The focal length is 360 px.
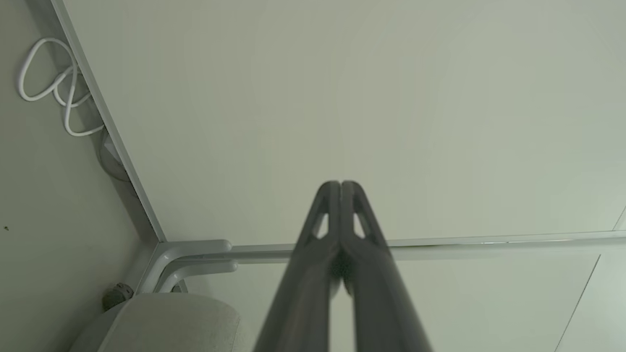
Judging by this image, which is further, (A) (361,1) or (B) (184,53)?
(B) (184,53)

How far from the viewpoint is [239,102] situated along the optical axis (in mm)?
706

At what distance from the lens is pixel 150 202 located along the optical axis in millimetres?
870

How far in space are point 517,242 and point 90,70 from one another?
1.024 meters

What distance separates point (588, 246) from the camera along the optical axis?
0.834 m

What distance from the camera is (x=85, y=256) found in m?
0.773

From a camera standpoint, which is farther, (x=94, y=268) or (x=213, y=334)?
(x=94, y=268)

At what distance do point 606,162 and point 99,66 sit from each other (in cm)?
106.5

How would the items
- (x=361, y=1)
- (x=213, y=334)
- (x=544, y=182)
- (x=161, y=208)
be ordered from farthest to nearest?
(x=161, y=208)
(x=544, y=182)
(x=213, y=334)
(x=361, y=1)

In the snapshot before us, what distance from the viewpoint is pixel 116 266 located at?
866mm

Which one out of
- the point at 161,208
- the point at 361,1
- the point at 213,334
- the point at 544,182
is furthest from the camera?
the point at 161,208

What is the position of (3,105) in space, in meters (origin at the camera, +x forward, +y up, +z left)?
(0.600, 0.115, 0.497)

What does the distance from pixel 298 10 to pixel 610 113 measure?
65.3 cm

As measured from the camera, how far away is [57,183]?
0.706 metres

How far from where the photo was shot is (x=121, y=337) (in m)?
0.640

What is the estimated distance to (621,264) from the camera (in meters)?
0.869

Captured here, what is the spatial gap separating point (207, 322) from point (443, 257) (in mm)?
593

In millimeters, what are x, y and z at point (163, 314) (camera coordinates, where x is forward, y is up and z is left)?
(676, -253, 271)

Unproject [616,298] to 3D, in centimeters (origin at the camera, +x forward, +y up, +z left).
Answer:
(95.2, -36.8, -89.7)

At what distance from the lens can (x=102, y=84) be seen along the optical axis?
0.703 metres

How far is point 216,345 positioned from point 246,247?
0.330 meters

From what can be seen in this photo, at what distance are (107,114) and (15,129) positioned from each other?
0.508 feet

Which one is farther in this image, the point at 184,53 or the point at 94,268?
the point at 94,268
